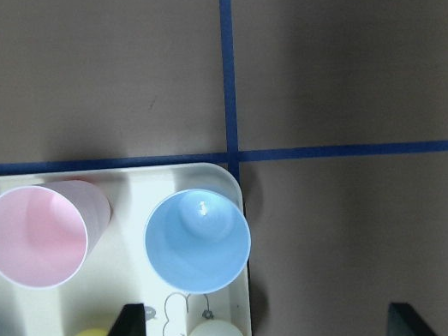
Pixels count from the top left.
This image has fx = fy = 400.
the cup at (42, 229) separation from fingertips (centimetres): 25
